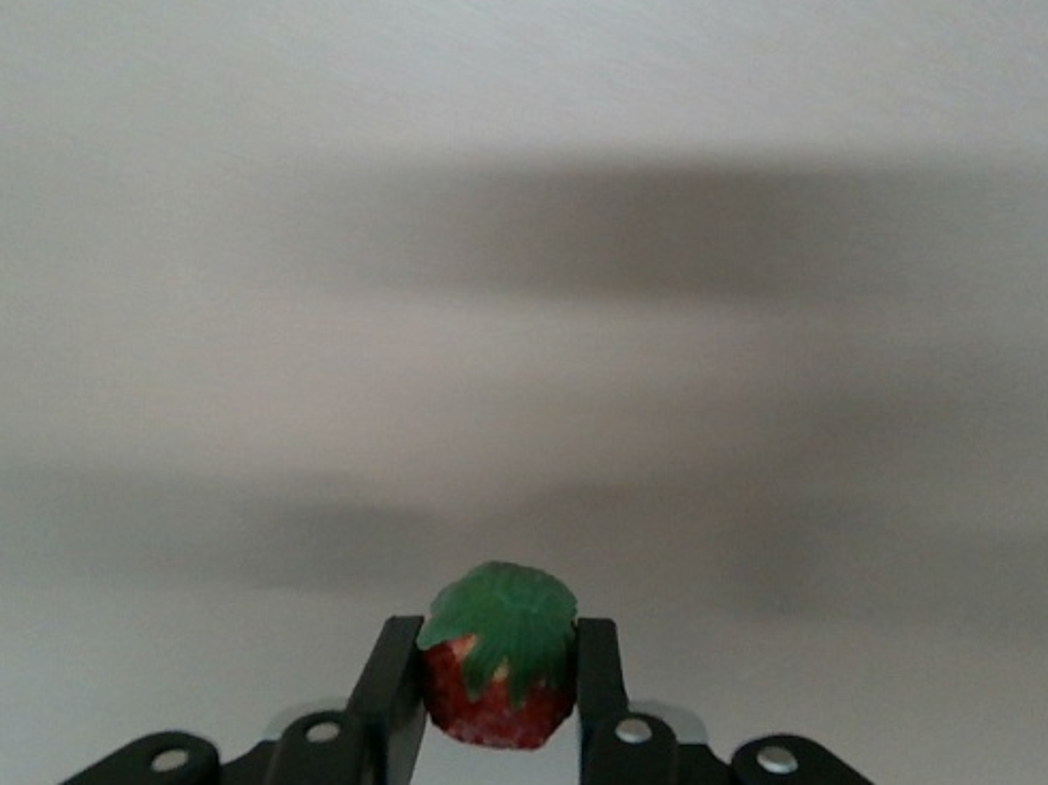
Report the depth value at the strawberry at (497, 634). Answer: 14.4 centimetres
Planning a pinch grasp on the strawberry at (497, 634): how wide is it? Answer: 2.7 centimetres
